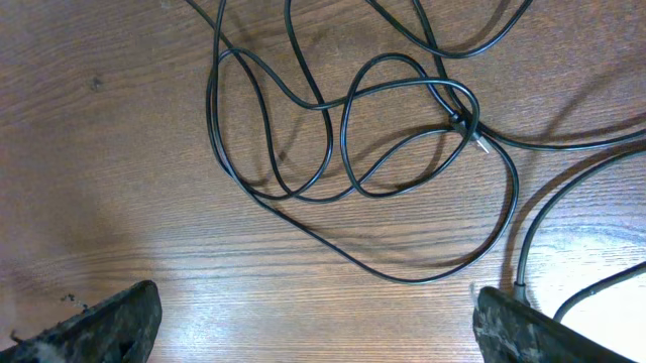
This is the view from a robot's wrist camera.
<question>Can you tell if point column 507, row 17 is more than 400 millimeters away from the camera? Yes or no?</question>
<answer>no</answer>
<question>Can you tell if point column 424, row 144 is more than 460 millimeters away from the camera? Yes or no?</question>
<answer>no</answer>
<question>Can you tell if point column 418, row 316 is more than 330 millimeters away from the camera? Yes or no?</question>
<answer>no</answer>
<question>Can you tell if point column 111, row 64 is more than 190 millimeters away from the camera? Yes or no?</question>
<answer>yes</answer>
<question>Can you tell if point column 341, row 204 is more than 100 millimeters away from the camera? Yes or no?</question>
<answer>yes</answer>
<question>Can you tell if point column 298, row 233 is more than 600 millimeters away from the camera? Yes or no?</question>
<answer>no</answer>
